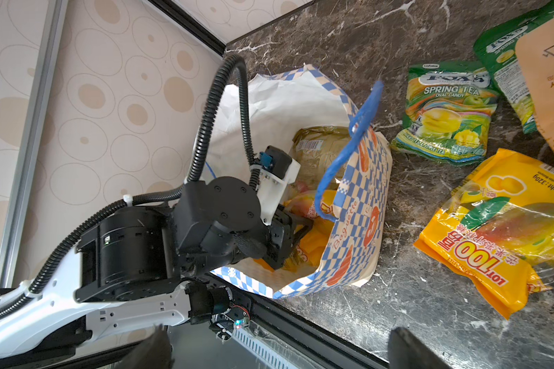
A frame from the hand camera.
Where should a robot be, right or left of the green packet located at (452, 95), to push it away from the side edge of the picture it's nearest? Right
Which side of the gripper, right or left, faces away from the green packet located at (452, 95) in the camera image? Left
Of left or right, which half of the picture contains the yellow-orange gummy bag located at (524, 222)? Right
